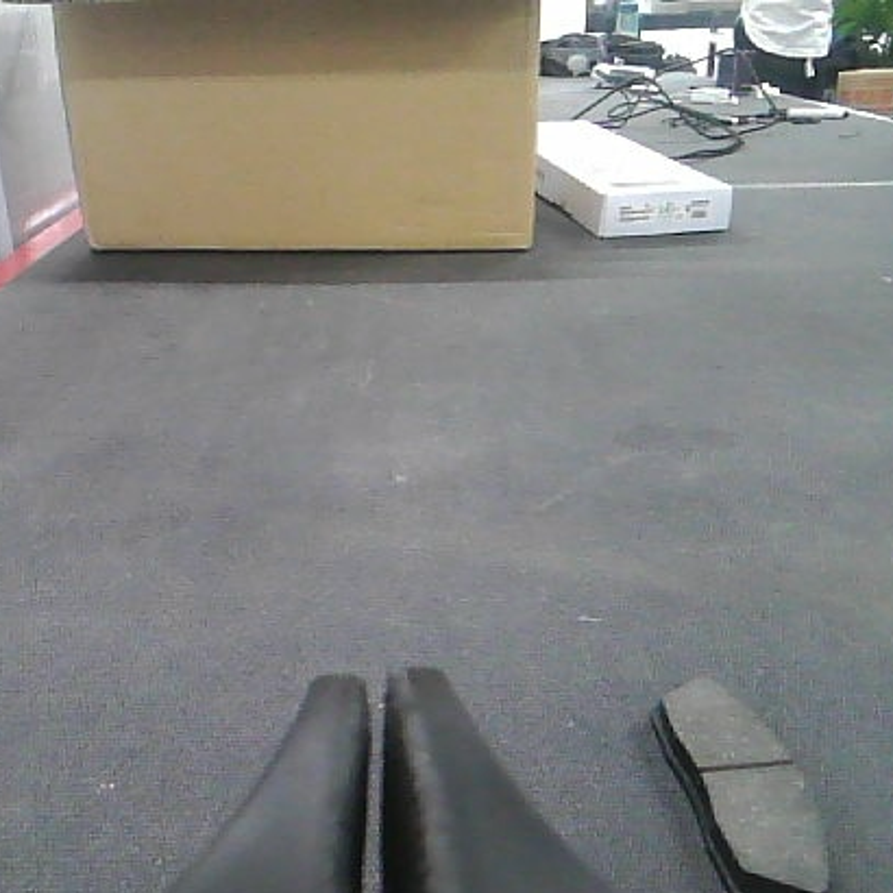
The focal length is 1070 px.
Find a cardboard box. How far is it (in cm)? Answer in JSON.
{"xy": [347, 125], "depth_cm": 103.3}
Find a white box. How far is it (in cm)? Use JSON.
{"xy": [617, 186], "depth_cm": 114.4}
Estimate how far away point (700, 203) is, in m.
1.120
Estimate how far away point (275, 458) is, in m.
0.617
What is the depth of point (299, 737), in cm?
10.9
